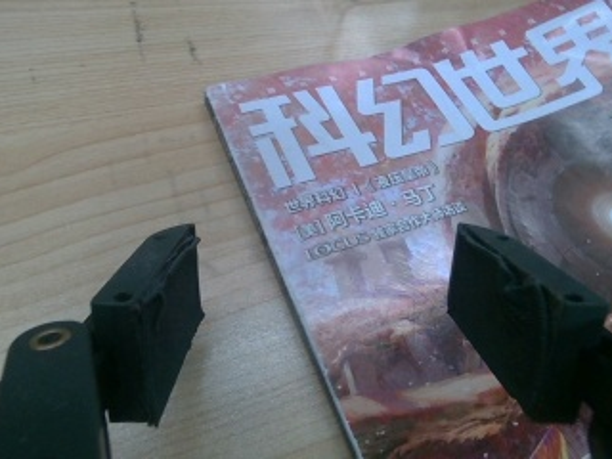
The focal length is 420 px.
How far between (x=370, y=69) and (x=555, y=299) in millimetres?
134

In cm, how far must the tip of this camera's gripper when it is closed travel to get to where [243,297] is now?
2.9

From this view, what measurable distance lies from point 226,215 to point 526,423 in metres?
0.108

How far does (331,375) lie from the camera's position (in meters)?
0.118

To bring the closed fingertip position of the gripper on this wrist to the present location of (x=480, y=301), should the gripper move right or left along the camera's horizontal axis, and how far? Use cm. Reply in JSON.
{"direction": "right", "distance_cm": 3.3}

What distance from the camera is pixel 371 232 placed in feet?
0.460

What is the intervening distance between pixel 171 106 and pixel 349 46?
0.293ft

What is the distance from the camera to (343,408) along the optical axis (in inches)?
4.51

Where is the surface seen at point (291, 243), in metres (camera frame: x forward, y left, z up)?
(0.136, 0.005, -0.005)

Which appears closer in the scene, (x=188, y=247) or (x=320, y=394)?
(x=188, y=247)

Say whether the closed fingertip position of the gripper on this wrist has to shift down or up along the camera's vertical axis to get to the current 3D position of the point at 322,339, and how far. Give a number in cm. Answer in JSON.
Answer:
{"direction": "down", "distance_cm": 2.5}

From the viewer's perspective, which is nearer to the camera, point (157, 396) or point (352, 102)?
point (157, 396)

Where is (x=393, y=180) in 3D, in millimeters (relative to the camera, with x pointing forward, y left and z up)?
(150, -31, 17)

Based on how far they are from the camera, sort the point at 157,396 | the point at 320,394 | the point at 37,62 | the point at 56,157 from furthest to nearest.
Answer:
the point at 37,62
the point at 56,157
the point at 320,394
the point at 157,396

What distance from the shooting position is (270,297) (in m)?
0.129

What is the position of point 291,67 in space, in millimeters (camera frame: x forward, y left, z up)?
(183, 7, 71)

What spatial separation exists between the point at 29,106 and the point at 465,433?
0.183 metres

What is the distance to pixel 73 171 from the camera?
5.49 inches

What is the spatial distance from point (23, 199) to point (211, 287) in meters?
0.070

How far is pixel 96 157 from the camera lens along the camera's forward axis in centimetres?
14.3

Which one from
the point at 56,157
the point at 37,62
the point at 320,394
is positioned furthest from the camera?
the point at 37,62

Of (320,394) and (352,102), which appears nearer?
(320,394)

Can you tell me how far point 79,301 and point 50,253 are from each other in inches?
0.76

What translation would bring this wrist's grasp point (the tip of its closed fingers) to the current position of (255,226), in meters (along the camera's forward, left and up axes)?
(0.027, 0.020, 0.009)

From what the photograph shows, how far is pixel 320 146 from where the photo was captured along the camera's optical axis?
154 millimetres

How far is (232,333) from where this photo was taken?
122 millimetres

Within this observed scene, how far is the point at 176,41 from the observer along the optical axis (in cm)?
18.0
